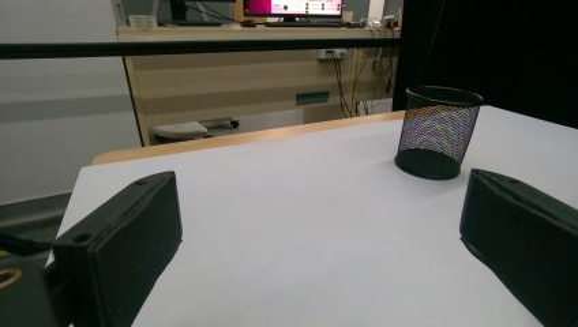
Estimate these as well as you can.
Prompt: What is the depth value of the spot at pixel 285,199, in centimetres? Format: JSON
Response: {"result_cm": 32.1}

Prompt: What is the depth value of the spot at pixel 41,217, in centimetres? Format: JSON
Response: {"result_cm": 131.1}

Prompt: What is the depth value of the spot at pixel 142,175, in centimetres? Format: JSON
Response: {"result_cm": 36.1}

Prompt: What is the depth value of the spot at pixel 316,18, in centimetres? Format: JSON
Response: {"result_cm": 179.7}

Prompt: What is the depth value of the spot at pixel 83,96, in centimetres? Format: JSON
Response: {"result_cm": 119.1}

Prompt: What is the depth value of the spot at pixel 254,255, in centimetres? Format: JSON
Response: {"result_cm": 24.5}

